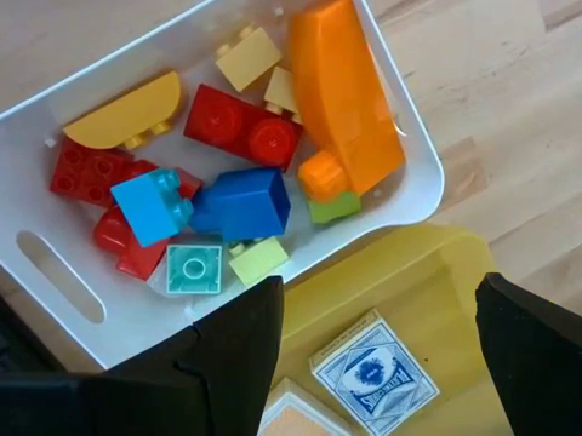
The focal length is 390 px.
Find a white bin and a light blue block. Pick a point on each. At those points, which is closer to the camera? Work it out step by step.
White bin: at (12, 213), depth: about 18.4 cm
Light blue block: at (192, 259), depth: about 23.7 cm
Depths: 18.4 < 23.7
Closer: white bin
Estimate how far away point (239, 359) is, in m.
0.072
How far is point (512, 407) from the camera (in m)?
0.085
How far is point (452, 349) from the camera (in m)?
0.332
